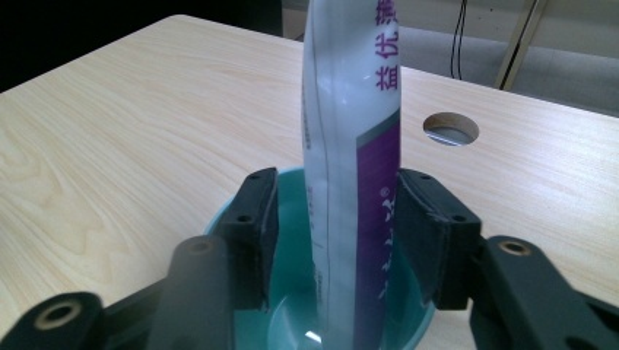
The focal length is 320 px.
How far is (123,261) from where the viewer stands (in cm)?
23.6

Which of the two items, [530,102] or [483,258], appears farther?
[530,102]

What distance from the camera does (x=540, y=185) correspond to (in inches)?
9.63

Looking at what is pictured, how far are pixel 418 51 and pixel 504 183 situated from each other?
1.383 metres

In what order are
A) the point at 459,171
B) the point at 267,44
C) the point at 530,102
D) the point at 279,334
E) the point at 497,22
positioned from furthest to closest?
the point at 497,22 → the point at 267,44 → the point at 530,102 → the point at 459,171 → the point at 279,334

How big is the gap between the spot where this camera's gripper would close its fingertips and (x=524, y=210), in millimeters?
192

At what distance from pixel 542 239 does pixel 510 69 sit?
4.464 ft

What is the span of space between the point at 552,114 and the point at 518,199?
4.81 inches

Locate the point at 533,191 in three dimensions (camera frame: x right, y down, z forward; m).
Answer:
(0.172, 0.013, 0.242)

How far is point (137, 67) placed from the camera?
0.461 meters

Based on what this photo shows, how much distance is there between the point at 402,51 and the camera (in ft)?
4.920

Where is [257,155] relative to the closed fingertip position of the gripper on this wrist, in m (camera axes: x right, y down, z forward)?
(-0.058, -0.025, 0.190)

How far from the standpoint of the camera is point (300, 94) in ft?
1.205

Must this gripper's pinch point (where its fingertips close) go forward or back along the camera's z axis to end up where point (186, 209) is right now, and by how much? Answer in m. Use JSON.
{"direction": "forward", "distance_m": 0.153}

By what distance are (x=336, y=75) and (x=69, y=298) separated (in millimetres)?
73

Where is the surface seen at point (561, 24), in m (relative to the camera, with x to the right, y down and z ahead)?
(0.891, -0.532, 1.113)

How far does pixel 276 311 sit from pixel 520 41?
4.726 ft

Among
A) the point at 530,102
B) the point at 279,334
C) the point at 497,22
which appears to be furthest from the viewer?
the point at 497,22

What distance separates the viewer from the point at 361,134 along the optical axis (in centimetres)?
8.4

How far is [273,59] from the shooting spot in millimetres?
433

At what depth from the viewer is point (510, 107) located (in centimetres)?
31.4

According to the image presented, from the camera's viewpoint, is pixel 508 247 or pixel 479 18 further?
pixel 479 18

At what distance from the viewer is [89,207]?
278 millimetres

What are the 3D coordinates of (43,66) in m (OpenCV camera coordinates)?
(-0.605, -0.247, 0.716)

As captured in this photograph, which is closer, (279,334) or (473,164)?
(279,334)

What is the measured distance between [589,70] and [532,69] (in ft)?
0.586

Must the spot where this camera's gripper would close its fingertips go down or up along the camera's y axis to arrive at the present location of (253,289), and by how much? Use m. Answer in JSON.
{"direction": "down", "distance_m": 0.021}
